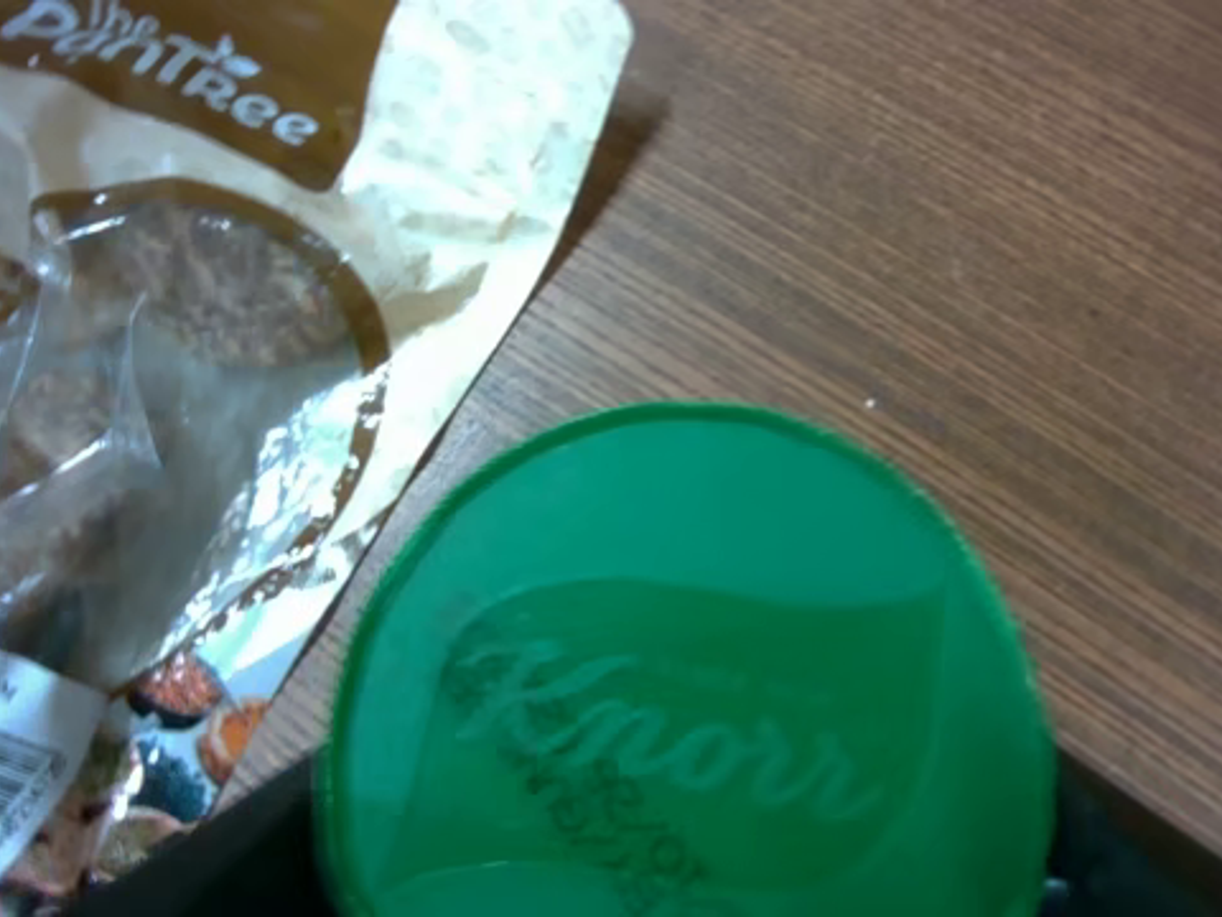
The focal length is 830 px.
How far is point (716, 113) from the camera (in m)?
0.189
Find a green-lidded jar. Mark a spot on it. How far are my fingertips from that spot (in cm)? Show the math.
Where the fingertips would meet: at (690, 760), depth ~ 9.5 cm
Green-lidded jar: at (686, 717), depth ~ 7.2 cm
Forward = object depth - fingertip depth = 7.2 - 9.5 = -2.3 cm
Right of the fingertips ~ 0.0 cm
Down from the fingertips ~ -1.2 cm
Distance = sqrt(forward**2 + right**2 + down**2) = sqrt((-2.3)**2 + 0.0**2 + (-1.2)**2) = 2.6 cm
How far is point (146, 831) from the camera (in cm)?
14.9
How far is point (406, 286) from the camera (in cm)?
16.8
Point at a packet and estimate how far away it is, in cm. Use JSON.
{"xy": [227, 194], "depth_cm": 15.0}
